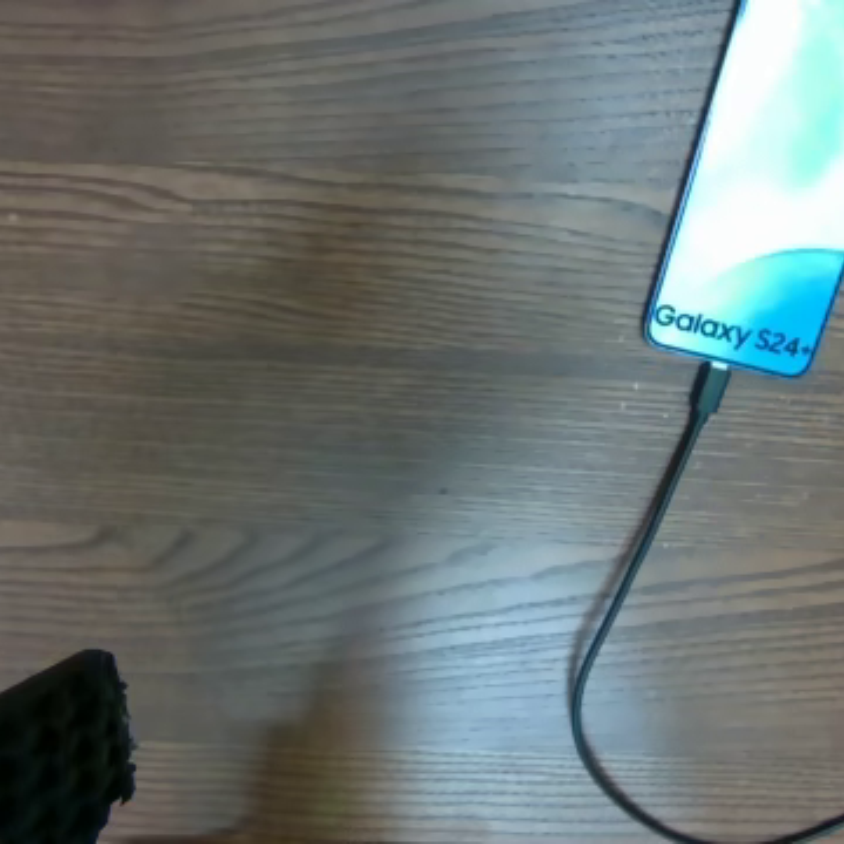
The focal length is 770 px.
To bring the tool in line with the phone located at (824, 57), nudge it right.
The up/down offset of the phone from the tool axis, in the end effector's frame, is 7.1 cm up.
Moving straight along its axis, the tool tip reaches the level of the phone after 25.6 cm.
